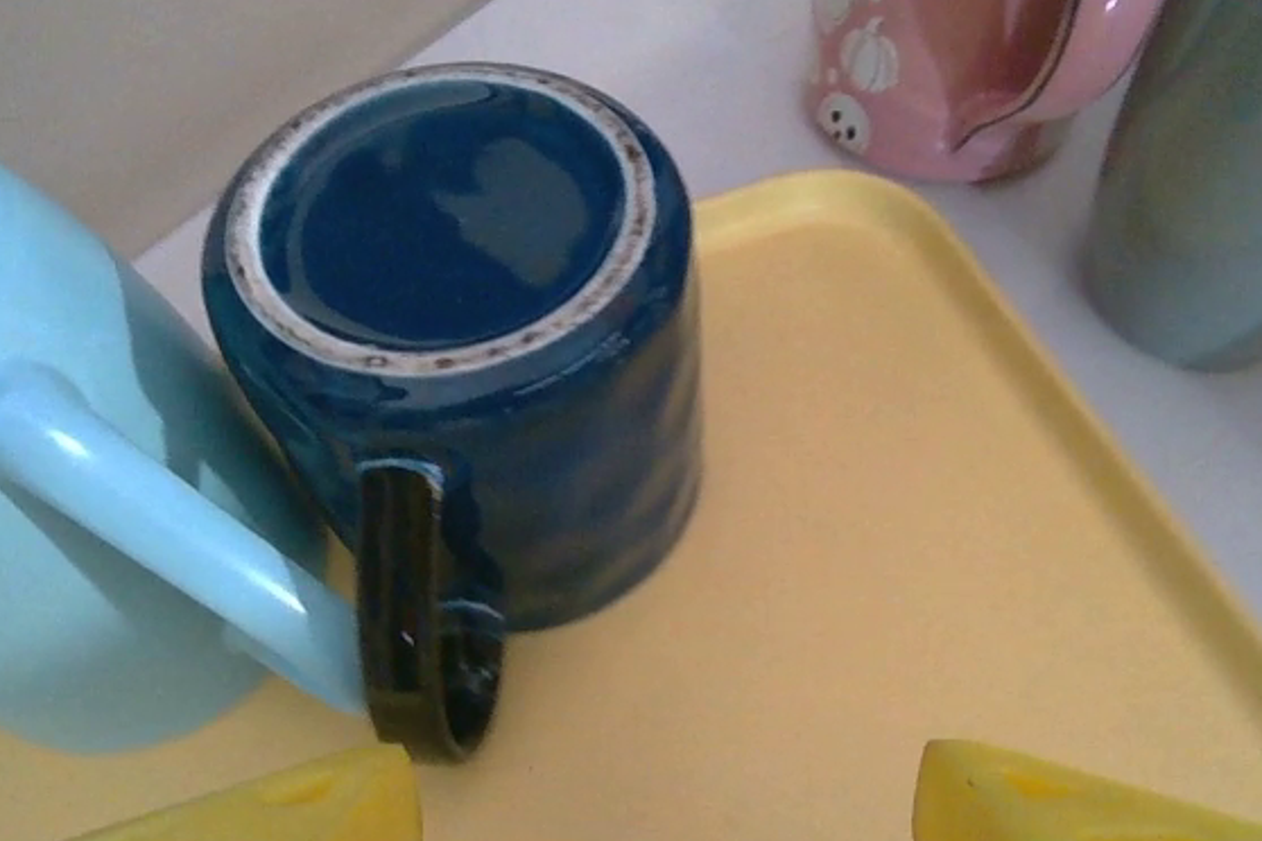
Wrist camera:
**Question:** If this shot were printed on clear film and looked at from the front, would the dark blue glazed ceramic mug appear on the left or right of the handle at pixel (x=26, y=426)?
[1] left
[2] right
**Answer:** [2]

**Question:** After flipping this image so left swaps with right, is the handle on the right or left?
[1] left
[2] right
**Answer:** [2]

